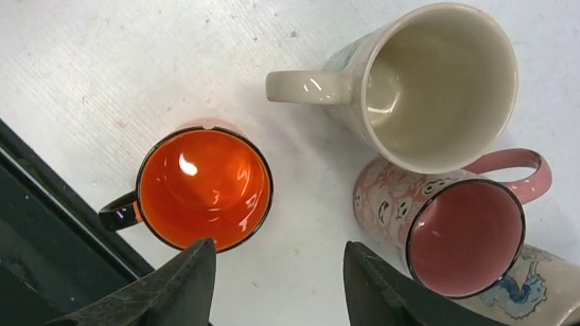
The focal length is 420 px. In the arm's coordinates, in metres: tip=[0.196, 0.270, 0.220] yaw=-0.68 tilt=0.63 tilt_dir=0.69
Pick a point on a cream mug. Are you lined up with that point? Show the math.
Cream mug: pixel (547, 293)
Going straight down, the gripper lands at: (246, 157)
Offset right in the image ~ 0.211 m
Offset up in the image ~ -0.086 m
Image right, in the arm's axes = (cos(yaw), sin(yaw)) = (cos(-0.68), sin(-0.68)) = (0.778, -0.629)
Image up, in the arm's axes = (-sin(yaw), cos(yaw)) = (0.629, 0.778)
Move = offset right * image right + offset up * image up = 0.211 * (0.778, -0.629) + (-0.086) * (0.629, 0.778) = (0.110, -0.200) m
Goal = tip + move = (0.196, 0.270) + (0.110, -0.200) = (0.306, 0.070) m
Length of the move = sqrt(0.110**2 + (-0.200)**2) = 0.228 m
Lined up (within 0.02 m)? 0.228 >= 0.02, so no
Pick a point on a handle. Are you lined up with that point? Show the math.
Handle: pixel (302, 87)
Going straight down, the gripper lands at: (246, 157)
Offset right in the image ~ 0.025 m
Offset up in the image ~ 0.056 m
Image right, in the arm's axes = (cos(yaw), sin(yaw)) = (cos(-0.68), sin(-0.68)) = (0.778, -0.629)
Image up, in the arm's axes = (-sin(yaw), cos(yaw)) = (0.629, 0.778)
Move = offset right * image right + offset up * image up = 0.025 * (0.778, -0.629) + 0.056 * (0.629, 0.778) = (0.055, 0.028) m
Goal = tip + move = (0.196, 0.270) + (0.055, 0.028) = (0.251, 0.298) m
Length of the move = sqrt(0.055**2 + 0.028**2) = 0.062 m
Lined up (within 0.02 m)? 0.062 >= 0.02, so no
